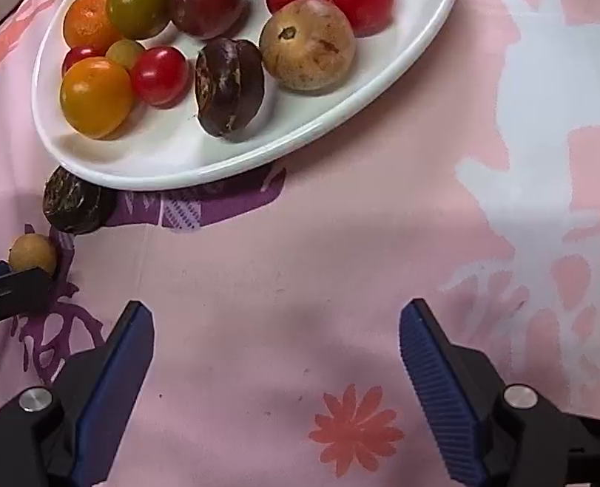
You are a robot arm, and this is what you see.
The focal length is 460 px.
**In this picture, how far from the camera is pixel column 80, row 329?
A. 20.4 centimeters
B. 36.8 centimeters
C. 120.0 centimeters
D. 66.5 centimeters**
A

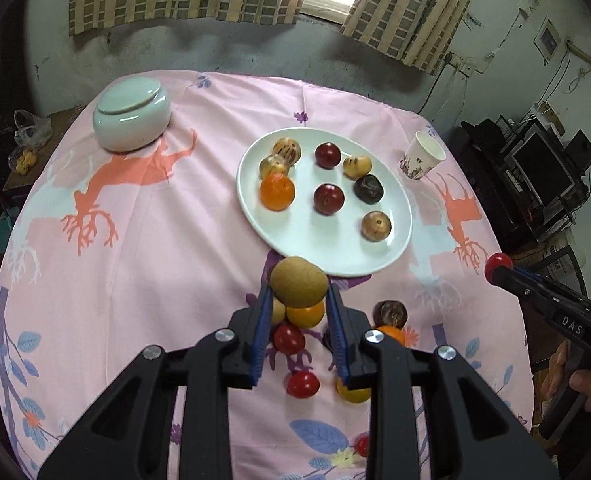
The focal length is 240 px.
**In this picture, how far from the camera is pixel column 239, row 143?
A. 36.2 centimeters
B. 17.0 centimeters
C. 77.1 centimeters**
A

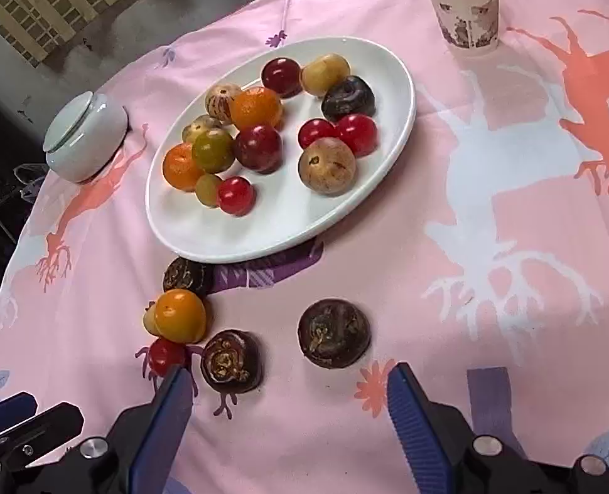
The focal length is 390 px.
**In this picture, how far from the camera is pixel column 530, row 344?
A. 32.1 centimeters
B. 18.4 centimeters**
B

